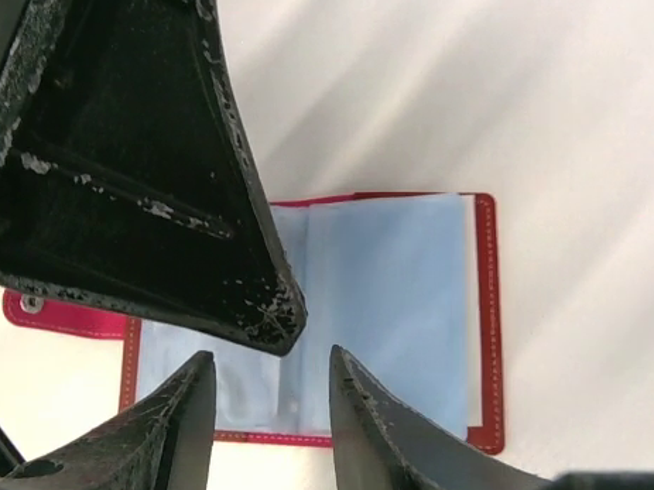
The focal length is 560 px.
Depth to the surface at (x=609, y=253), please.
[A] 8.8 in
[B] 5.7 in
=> [A] 8.8 in
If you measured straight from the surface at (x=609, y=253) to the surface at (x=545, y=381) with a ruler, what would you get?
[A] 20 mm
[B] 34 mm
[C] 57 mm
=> [C] 57 mm
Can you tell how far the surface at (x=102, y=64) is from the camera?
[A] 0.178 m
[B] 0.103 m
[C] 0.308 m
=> [B] 0.103 m
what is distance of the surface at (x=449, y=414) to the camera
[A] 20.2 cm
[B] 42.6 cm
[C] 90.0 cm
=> [A] 20.2 cm
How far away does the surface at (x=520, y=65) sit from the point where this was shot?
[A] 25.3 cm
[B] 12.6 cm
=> [A] 25.3 cm
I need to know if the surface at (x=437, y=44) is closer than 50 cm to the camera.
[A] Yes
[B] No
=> [A] Yes
